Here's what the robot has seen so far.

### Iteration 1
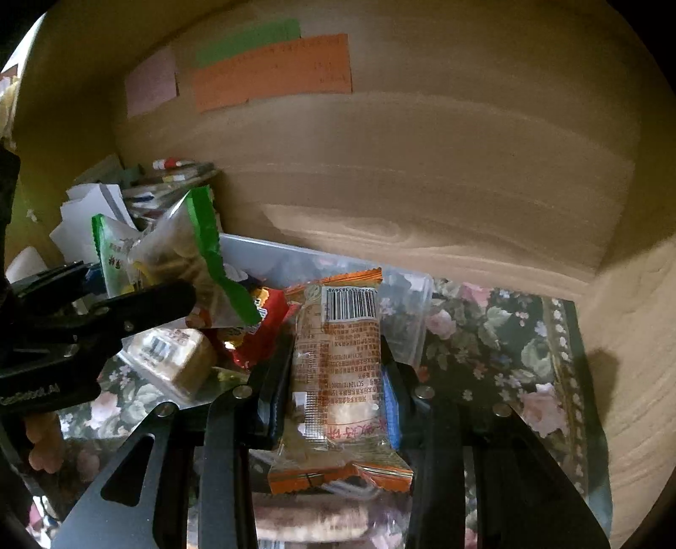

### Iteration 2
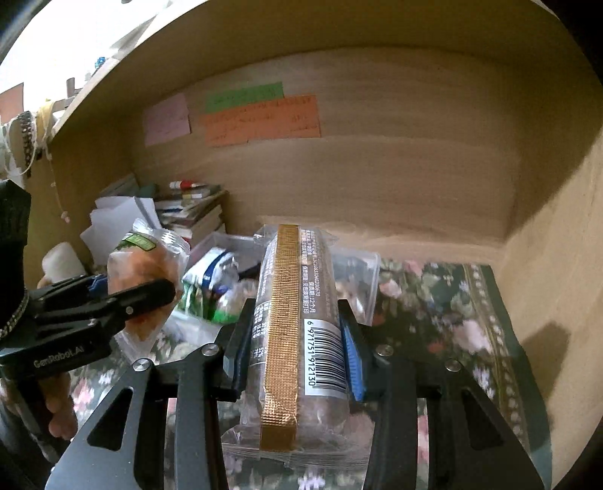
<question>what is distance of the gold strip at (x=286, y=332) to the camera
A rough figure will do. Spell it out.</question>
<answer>nine centimetres</answer>
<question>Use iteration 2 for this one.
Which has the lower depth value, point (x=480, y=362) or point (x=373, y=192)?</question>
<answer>point (x=480, y=362)</answer>
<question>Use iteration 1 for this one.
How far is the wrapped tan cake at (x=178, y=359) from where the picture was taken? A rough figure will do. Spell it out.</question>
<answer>seventeen centimetres</answer>
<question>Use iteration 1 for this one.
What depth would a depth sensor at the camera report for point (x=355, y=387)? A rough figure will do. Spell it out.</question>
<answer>nine centimetres</answer>
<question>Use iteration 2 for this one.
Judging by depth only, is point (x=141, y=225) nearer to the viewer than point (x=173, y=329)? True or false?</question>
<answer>true</answer>
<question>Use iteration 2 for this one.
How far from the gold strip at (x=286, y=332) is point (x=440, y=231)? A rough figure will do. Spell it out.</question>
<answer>thirty-three centimetres</answer>
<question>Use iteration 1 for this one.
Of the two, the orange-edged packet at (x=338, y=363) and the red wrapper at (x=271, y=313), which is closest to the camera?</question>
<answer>the orange-edged packet</answer>
